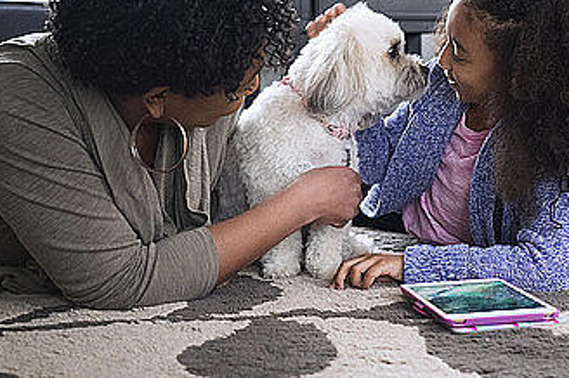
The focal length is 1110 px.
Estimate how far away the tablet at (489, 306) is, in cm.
154.5
